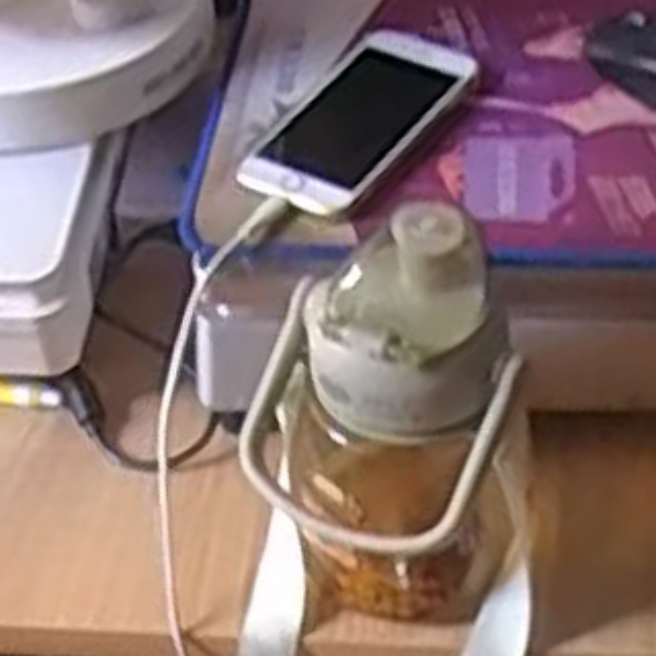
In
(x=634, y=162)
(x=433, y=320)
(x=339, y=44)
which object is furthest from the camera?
(x=339, y=44)

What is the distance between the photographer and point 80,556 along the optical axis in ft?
2.278

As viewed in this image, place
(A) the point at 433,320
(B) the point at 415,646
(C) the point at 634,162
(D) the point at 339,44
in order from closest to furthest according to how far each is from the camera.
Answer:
1. (A) the point at 433,320
2. (B) the point at 415,646
3. (C) the point at 634,162
4. (D) the point at 339,44

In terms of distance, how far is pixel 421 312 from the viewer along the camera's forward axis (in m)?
0.568

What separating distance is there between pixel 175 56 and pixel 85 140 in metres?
0.065

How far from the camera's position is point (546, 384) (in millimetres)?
695

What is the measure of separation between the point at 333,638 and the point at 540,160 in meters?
0.259

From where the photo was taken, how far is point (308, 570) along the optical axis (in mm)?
665

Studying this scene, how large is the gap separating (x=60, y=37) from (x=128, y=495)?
24.3 cm

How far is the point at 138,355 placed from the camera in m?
0.799

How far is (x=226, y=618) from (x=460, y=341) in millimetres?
194

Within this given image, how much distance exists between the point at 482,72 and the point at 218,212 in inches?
6.66

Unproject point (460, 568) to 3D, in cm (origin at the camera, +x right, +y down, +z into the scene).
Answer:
(6.0, 10.9, 64.9)

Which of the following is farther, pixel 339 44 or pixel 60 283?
pixel 339 44

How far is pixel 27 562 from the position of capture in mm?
697

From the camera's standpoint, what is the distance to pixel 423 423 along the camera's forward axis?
22.60 inches

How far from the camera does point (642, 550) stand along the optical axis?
68.4 cm

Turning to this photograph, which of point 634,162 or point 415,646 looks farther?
point 634,162

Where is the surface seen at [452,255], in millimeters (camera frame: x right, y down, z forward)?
(49, -28, 575)

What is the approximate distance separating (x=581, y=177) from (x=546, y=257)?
0.071 meters

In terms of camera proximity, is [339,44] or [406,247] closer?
[406,247]

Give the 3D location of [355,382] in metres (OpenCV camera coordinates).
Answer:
(0.011, 0.021, 0.570)

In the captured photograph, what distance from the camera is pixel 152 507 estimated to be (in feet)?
2.337
